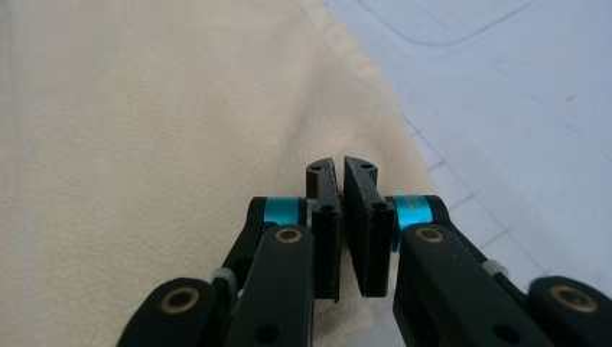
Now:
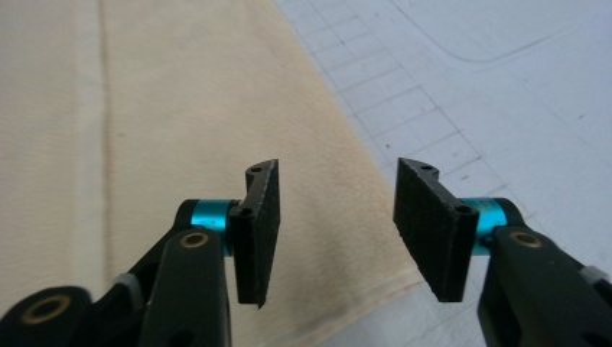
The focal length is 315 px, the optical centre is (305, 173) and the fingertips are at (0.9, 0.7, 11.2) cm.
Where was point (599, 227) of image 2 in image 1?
[594, 240]
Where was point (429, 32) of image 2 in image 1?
[385, 17]
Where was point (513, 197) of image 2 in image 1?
[482, 208]
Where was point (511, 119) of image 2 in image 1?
[482, 110]
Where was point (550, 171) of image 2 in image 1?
[530, 172]
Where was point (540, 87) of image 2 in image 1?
[518, 67]
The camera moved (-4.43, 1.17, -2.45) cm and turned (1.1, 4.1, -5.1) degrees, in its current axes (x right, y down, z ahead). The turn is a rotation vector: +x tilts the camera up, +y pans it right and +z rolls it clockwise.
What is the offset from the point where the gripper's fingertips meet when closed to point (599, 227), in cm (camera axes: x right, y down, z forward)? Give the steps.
In image 1: (594, 240)
Lens distortion: small
Corrected for the turn = (594, 240) rotated by (-1.1, -4.1, 5.1) degrees = (549, 265)
Shift in x = 549 - 599 = -50 px
Pixels from centre = 549 - 305 = 244 px
Depth = (focal length · move right - pixels from centre · move ahead) / shift = (315 · (-4.43) - 244 · (-2.45)) / (-50) = (-1395.45 - (-597.8)) / (-50) = -797.65 / (-50) = 16.0 cm
Right of the camera ≈ 15.1 cm
Down from the camera ≈ 2.8 cm
Offset = (right, down, depth) - fingertips = (15.1, 2.8, 16.0) - (0.9, 0.7, 11.2) = (14.2, 2.1, 4.8) cm
Is that point where the fingertips would close? no
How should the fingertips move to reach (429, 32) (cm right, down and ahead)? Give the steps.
In image 1: (385, 17)
Lens distortion: small
Corrected for the turn = (385, 17) rotated by (-1.1, -4.1, 5.1) degrees = (374, 33)
Shift in x = 374 - 429 = -55 px
Pixels from centre = 374 - 305 = 69 px
Depth = (focal length · move right - pixels from centre · move ahead) / shift = (315 · (-4.43) - 69 · (-2.45)) / (-55) = (-1395.45 - (-169.05)) / (-55) = -1226.4 / (-55) = 22.3 cm
Right of the camera = (x - centre x) · depth / focal length = (429 - 305) · 22.3 / 315 = 8.8 cm
Down from the camera = (y - centre y) · depth / focal length = (32 - 173) · 22.3 / 315 = -10.0 cm
Offset = (right, down, depth) - fingertips = (8.8, -10.0, 22.3) - (0.9, 0.7, 11.2) = (7.9, -10.7, 11.1) cm
Is that point where the fingertips would close? no
